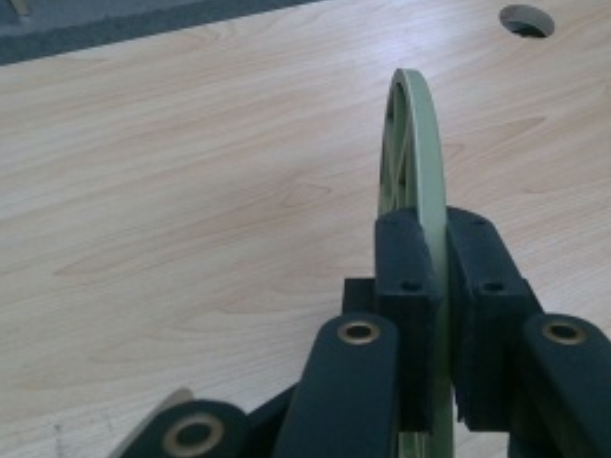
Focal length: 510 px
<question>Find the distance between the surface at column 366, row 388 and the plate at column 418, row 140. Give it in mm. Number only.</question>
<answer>73</answer>
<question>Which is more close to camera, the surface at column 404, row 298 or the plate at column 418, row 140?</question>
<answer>surface at column 404, row 298</answer>
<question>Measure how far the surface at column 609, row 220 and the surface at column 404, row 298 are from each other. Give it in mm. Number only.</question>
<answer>286</answer>
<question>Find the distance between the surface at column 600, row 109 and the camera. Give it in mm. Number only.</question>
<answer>357</answer>
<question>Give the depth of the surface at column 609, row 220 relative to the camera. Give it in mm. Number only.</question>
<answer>301</answer>
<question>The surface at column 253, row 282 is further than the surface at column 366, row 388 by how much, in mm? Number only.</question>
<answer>223</answer>
